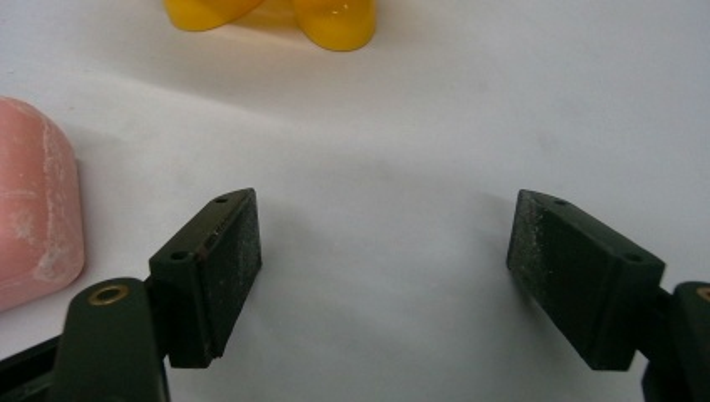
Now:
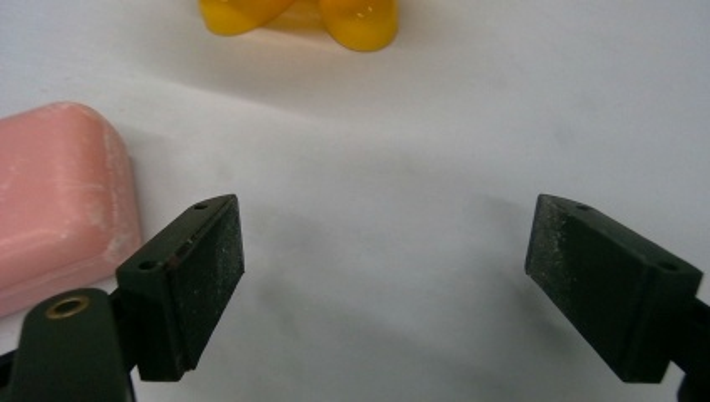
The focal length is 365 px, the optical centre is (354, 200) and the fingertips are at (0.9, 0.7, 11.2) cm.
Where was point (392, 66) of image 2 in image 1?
[369, 67]
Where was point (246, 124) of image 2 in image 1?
[211, 126]
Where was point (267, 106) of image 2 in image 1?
[234, 107]
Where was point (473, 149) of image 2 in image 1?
[453, 154]
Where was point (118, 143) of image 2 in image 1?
[61, 144]
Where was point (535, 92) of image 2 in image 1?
[517, 97]
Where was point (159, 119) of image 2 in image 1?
[114, 119]
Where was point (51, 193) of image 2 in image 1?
out of view
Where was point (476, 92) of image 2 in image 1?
[457, 96]
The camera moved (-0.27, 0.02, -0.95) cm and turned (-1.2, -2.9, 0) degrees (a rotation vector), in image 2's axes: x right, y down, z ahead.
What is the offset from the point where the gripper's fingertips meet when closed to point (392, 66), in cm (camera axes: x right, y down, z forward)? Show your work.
Match in image 1: (369, 67)
Lens distortion: small
Corrected for the turn = (369, 67) rotated by (1.2, 2.9, 0) degrees = (388, 58)
Disparity in y = 58 - 66 = -8 px, too small to triangulate
Depth ≈ 14.7 cm
Right of the camera = (x - centre x) × depth / focal length = (392 - 354) × 14.7 / 365 = 1.5 cm
Down from the camera = (y - centre y) × depth / focal length = (66 - 200) × 14.7 / 365 = -5.4 cm
Offset = (right, down, depth) - fingertips = (1.5, -5.4, 14.7) - (0.9, 0.7, 11.2) = (0.6, -6.1, 3.5) cm
Between the fingers? no
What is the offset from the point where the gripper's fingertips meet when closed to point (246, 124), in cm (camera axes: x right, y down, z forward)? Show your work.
Match in image 1: (211, 126)
Lens distortion: small
Corrected for the turn = (211, 126) rotated by (1.2, 2.9, 0) degrees = (231, 119)
Disparity in x = 231 - 246 = -15 px
Pixels from centre = 231 - 354 = -123 px
Depth = (focal length × move right - pixels from centre × move ahead) / disparity = (365 × (-0.27) - (-123) × (-0.95)) / (-15) = (-98.55 - 116.85) / (-15) = -215.4 / (-15) = 14.4 cm
Right of the camera = (x - centre x) × depth / focal length = (246 - 354) × 14.4 / 365 = -4.3 cm
Down from the camera = (y - centre y) × depth / focal length = (124 - 200) × 14.4 / 365 = -3.0 cm
Offset = (right, down, depth) - fingertips = (-4.3, -3.0, 14.4) - (0.9, 0.7, 11.2) = (-5.2, -3.7, 3.2) cm
Between the fingers? no
